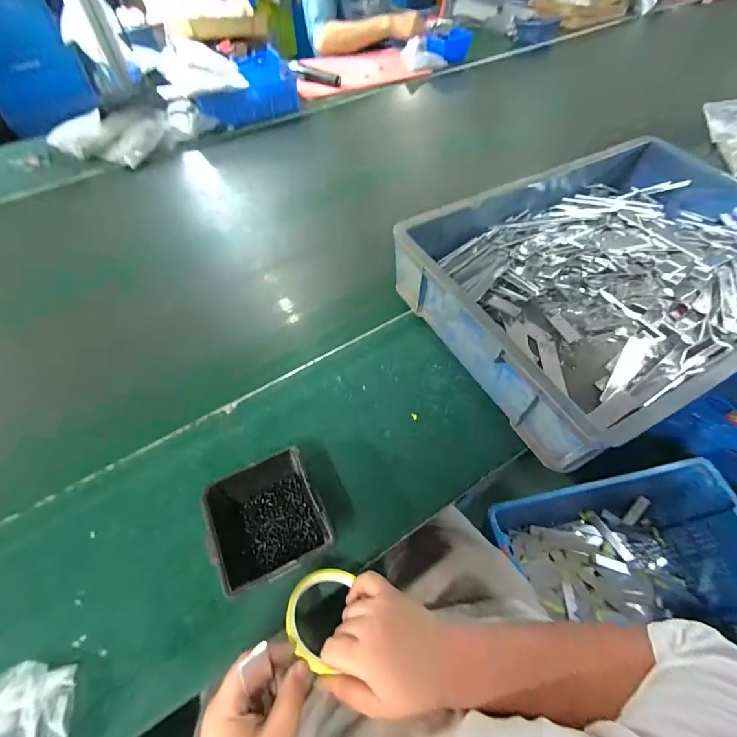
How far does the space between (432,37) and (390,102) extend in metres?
0.356

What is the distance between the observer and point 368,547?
448mm

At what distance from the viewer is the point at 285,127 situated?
1.133 m

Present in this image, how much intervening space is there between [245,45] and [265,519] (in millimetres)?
1605

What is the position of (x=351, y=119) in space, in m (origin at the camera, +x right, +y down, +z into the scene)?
(-0.051, -0.770, 1.173)

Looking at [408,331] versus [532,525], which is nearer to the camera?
[408,331]

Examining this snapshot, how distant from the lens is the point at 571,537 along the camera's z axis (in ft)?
3.604

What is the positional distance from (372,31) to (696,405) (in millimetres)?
1733

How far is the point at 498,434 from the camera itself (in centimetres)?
51.2

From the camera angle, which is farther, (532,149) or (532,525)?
(532,149)

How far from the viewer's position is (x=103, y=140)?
0.981m

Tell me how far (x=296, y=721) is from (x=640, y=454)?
156.3 centimetres

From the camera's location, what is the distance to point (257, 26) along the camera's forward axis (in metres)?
1.279

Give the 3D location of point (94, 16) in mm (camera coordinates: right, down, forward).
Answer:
(-706, -908, 979)

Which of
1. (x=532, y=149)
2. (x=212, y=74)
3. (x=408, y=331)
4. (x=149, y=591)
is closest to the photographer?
(x=149, y=591)

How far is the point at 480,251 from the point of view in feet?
2.156

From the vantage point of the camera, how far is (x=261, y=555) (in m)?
0.436

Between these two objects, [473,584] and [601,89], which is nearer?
[473,584]

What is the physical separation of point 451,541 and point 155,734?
408mm

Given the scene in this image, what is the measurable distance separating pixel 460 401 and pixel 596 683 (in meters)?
0.323

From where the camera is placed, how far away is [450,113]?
121.5cm

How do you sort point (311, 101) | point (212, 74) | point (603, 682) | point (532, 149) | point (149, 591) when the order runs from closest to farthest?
point (603, 682), point (149, 591), point (212, 74), point (311, 101), point (532, 149)

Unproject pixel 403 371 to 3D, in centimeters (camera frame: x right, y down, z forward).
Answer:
(5.5, 0.5, 59.2)
